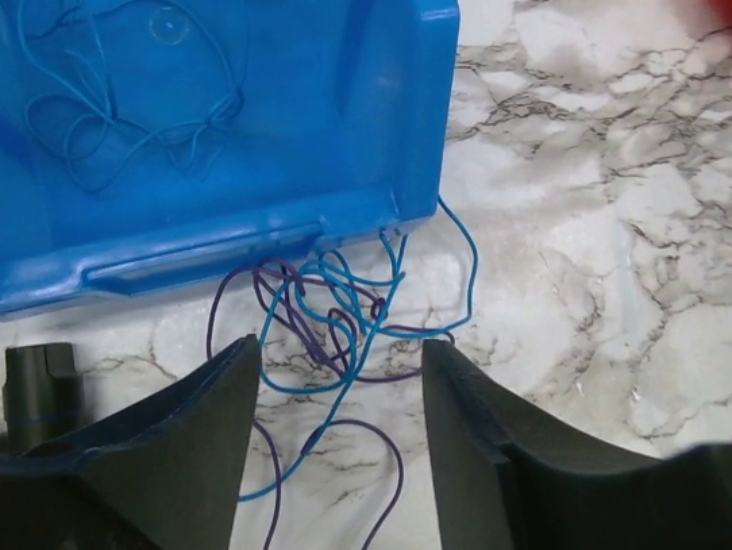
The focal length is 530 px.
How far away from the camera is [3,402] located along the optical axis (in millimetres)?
182

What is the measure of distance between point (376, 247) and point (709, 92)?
0.192 m

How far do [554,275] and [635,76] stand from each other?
0.111 metres

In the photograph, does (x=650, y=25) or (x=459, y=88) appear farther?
(x=650, y=25)

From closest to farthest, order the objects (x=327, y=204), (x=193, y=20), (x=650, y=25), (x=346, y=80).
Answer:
(x=327, y=204) < (x=346, y=80) < (x=193, y=20) < (x=650, y=25)

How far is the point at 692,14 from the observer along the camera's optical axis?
0.272m

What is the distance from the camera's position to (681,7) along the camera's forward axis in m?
0.271

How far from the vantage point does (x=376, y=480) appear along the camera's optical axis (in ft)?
0.710

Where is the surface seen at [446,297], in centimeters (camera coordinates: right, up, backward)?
(3.5, -1.0, -23.2)

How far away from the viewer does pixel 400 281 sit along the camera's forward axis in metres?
0.229

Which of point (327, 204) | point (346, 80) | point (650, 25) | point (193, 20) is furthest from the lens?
point (650, 25)

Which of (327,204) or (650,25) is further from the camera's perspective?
(650,25)

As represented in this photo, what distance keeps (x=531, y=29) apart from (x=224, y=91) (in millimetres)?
149

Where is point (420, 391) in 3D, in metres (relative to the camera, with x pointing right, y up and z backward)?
(0.011, -0.022, -0.101)

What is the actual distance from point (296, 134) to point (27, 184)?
0.347 feet

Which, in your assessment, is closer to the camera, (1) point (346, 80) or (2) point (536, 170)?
(1) point (346, 80)

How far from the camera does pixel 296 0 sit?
23.5 centimetres

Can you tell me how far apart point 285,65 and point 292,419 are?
15.1 centimetres

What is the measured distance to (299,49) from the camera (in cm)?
23.2

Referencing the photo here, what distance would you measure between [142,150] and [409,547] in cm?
19.6

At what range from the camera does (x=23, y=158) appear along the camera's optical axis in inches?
7.94

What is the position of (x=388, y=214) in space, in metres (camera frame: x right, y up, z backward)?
(0.007, 0.020, -0.174)

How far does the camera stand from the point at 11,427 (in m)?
0.179
